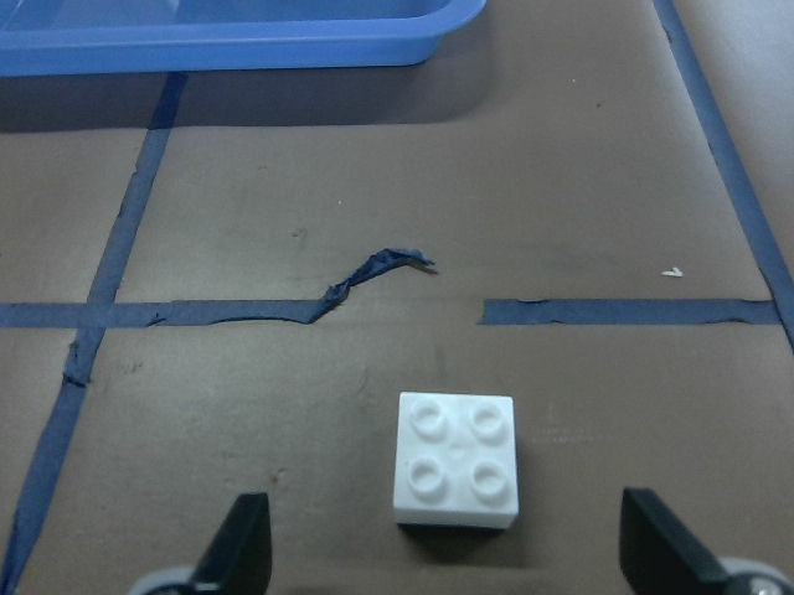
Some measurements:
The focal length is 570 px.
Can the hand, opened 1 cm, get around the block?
No
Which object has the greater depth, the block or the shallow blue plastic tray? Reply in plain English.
Out of the block and the shallow blue plastic tray, the one further from the camera is the shallow blue plastic tray.
